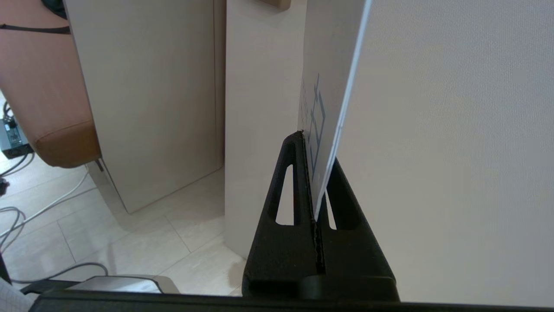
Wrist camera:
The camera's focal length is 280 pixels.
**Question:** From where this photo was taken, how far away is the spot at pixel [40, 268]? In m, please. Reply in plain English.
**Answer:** About 0.868 m from the camera.

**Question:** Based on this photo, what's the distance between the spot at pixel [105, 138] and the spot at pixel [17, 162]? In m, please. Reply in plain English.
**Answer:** Straight line: 0.626 m.

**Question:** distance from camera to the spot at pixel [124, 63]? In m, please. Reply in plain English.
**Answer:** It's 0.740 m away.

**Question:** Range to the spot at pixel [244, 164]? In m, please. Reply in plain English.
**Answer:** Maybe 0.615 m.

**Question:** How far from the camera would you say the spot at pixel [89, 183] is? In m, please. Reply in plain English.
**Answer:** The spot at pixel [89, 183] sits about 1.101 m away.

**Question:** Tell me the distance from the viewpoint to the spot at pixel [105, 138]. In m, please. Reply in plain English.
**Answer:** I'd say 0.818 m.

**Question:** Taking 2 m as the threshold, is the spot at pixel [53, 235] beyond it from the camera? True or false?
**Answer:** False

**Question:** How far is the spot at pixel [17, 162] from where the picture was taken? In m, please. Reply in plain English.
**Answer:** Roughly 1.117 m.

